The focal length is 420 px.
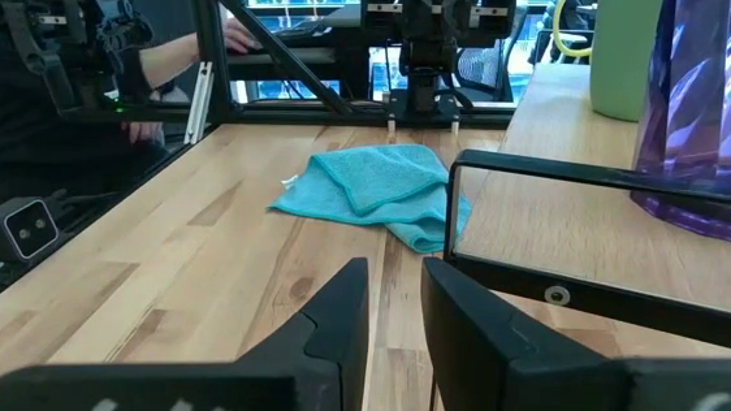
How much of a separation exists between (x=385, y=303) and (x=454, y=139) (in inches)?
16.06

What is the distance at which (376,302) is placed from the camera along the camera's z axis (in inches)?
13.77

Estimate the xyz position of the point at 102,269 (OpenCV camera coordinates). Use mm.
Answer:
(-243, 60, 386)

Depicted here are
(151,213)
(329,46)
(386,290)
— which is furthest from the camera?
(329,46)

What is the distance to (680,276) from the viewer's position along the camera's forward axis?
133 millimetres

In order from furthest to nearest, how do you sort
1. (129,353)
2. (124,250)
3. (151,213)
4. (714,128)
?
(151,213), (124,250), (129,353), (714,128)

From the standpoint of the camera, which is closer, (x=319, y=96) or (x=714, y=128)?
(x=714, y=128)

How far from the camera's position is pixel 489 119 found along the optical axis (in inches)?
29.19

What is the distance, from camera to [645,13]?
0.808 ft

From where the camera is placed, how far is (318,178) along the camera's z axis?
0.528 metres

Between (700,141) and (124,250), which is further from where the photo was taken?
(124,250)

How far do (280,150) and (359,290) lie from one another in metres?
0.591

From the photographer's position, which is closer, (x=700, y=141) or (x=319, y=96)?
(x=700, y=141)

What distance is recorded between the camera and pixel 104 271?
38.4 cm

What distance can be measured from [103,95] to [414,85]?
1.915 ft

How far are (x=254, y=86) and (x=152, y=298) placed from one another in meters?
0.812

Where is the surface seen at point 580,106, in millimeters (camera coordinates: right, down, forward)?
(161, -75, 317)

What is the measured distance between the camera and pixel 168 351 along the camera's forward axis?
1.002ft

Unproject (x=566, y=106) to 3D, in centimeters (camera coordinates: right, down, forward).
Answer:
(15.2, -7.5, 31.9)

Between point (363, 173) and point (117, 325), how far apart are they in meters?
0.290

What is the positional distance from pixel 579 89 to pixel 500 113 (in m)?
0.421

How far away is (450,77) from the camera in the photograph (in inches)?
28.68

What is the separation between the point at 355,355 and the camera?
0.231 feet
